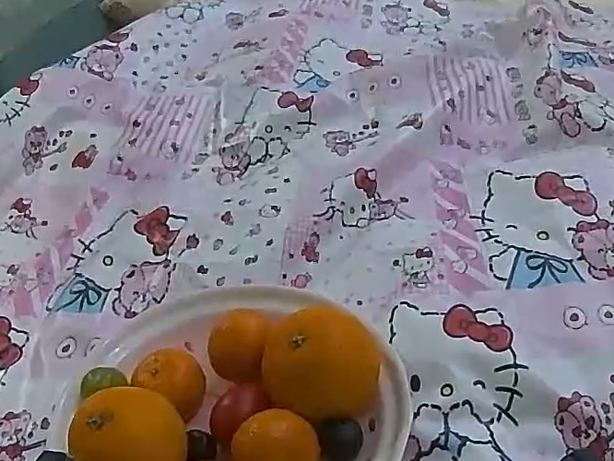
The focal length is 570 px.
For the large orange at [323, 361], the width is 6 cm.
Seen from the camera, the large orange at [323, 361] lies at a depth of 28 cm.
